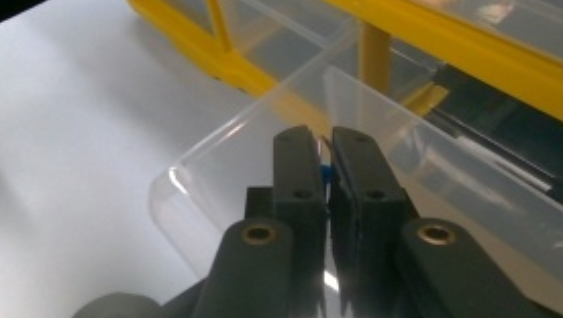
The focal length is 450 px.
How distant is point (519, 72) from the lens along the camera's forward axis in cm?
12.1

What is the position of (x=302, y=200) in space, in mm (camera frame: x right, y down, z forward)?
(4, 7, 75)

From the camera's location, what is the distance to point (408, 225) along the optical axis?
73mm

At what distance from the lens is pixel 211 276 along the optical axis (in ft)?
0.205

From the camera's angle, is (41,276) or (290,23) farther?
(41,276)

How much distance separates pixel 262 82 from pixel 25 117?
7.01 inches

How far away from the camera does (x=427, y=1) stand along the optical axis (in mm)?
138

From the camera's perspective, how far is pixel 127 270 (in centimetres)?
23.2

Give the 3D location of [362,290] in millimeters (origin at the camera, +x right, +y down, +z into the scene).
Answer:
(14, 23, 80)

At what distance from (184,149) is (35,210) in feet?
0.308

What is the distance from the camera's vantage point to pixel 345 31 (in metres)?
0.168

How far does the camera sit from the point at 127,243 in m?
0.242

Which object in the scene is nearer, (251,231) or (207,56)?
(251,231)

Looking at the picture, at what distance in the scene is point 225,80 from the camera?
0.292 m

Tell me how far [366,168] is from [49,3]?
42.5 cm

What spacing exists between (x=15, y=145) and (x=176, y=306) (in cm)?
28.8

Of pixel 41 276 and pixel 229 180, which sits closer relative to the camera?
pixel 229 180
